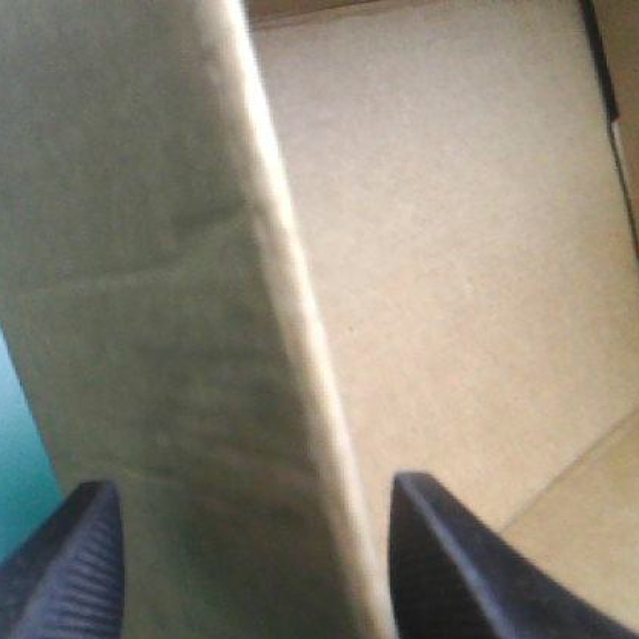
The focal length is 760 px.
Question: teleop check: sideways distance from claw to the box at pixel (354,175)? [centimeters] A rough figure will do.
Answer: right 3cm

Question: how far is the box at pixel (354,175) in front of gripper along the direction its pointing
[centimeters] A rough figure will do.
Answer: 12cm

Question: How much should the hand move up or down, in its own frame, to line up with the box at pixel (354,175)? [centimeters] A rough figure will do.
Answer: up 4cm

